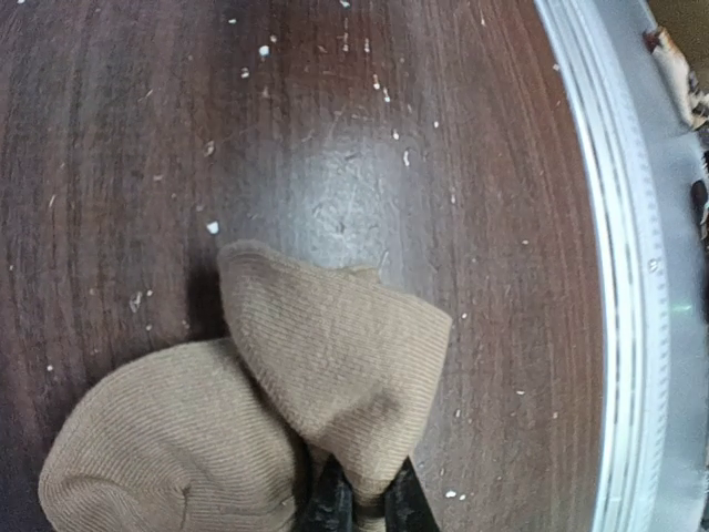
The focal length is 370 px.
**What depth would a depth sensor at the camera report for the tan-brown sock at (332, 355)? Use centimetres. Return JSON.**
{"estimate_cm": 7.7}

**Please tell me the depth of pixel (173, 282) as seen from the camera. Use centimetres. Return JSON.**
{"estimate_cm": 8.7}

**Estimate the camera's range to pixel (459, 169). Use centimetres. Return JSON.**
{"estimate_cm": 13.6}

